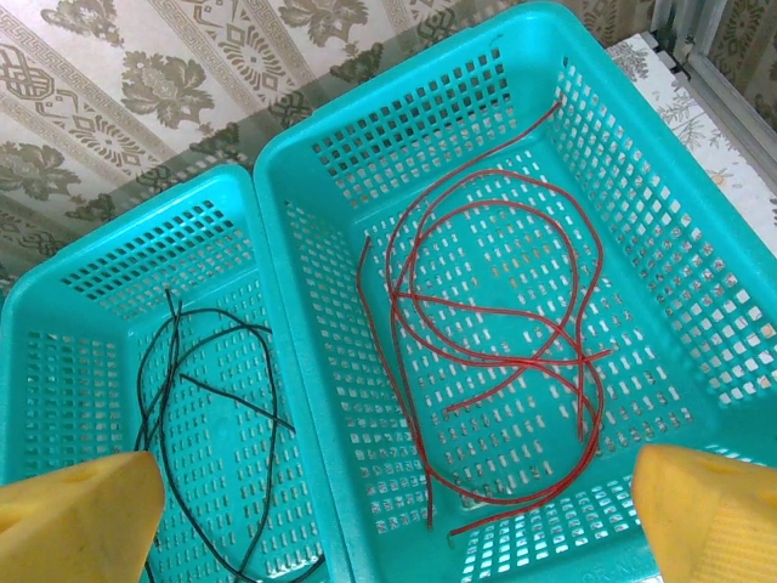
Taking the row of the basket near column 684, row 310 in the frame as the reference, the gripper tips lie below it.
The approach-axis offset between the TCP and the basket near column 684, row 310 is 197 mm.
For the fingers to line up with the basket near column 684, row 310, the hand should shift 188 mm right.
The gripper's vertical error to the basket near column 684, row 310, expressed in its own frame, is 67 mm down.
